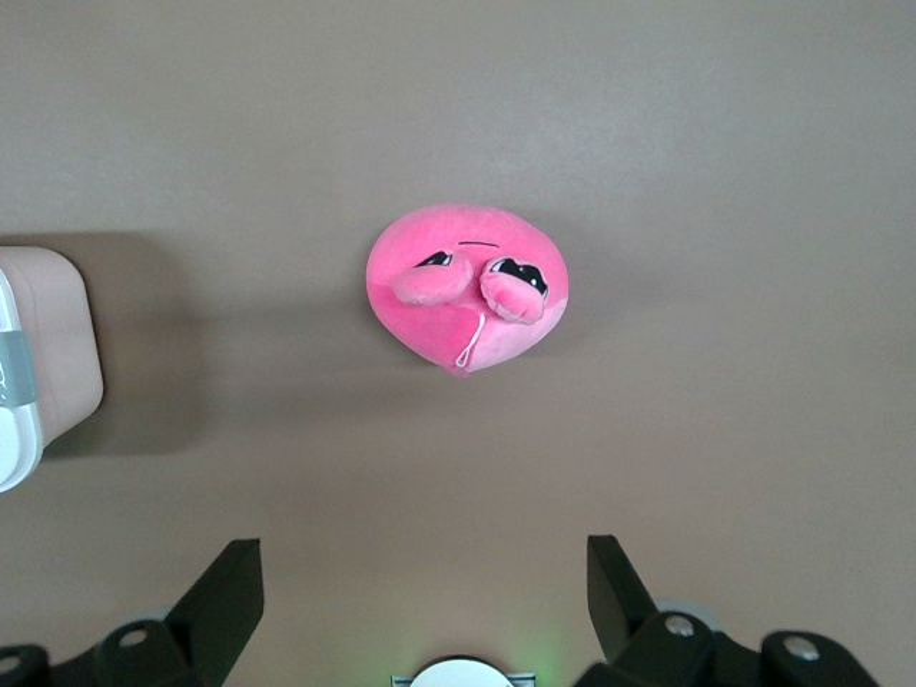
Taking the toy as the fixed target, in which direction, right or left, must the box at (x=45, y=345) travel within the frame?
right

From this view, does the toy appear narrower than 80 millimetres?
No.

